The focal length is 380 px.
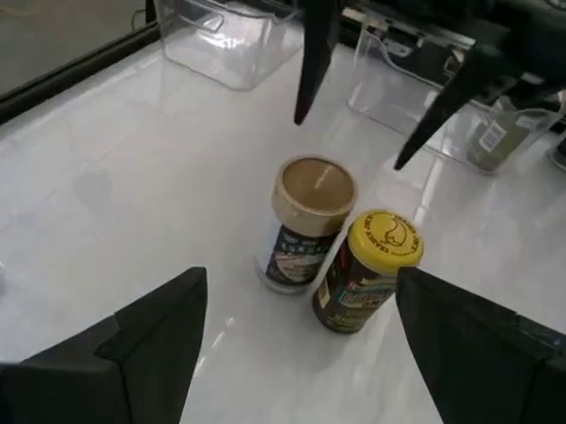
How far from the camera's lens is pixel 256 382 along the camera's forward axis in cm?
28.1

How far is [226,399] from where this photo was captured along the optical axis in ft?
0.88

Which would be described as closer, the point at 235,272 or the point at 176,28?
the point at 235,272

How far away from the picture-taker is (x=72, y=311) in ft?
0.94

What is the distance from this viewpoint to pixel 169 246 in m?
0.34

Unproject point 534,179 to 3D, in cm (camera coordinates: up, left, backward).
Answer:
(4.3, -33.5, -51.9)

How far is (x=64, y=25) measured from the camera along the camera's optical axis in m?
2.17

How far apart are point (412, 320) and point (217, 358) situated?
0.22 m

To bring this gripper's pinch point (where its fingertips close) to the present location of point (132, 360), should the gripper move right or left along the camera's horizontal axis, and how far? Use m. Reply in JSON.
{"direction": "left", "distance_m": 0.030}

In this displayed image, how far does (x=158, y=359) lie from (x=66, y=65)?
49.2 centimetres

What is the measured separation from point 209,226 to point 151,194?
2.69 inches

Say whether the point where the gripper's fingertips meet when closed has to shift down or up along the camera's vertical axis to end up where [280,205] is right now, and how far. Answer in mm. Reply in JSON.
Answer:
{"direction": "up", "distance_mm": 24}

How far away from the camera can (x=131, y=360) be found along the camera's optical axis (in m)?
0.06

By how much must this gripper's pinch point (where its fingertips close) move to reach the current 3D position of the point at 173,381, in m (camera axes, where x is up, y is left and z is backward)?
(-0.016, 0.029, 0.030)

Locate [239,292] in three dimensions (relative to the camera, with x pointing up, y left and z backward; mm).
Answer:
(-69, 37, -325)

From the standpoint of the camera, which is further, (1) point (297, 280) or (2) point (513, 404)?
(1) point (297, 280)

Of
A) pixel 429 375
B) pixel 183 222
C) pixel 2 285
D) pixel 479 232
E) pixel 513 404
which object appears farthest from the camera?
pixel 479 232

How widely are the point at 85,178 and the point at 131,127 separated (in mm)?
89

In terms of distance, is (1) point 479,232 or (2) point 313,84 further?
(1) point 479,232

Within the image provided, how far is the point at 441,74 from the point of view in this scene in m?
0.62

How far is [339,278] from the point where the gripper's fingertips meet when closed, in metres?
0.17

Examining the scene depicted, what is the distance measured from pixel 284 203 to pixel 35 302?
20.8cm

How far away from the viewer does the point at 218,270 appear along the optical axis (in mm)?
335

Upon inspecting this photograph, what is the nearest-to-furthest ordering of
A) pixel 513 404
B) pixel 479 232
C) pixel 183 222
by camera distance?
pixel 513 404 < pixel 183 222 < pixel 479 232

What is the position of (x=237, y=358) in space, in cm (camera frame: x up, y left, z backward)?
(-11.2, 3.5, -29.0)

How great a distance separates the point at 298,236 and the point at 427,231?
0.680 ft

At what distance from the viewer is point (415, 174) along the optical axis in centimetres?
47.4
